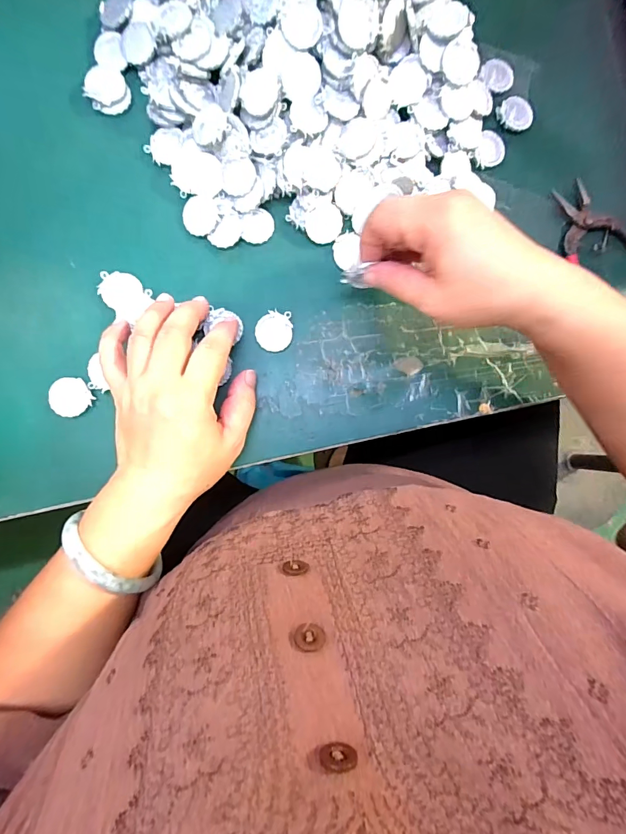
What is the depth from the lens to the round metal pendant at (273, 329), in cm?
30.5
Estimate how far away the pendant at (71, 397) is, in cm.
29.1
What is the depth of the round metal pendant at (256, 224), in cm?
31.0
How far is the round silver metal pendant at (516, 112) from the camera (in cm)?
33.6
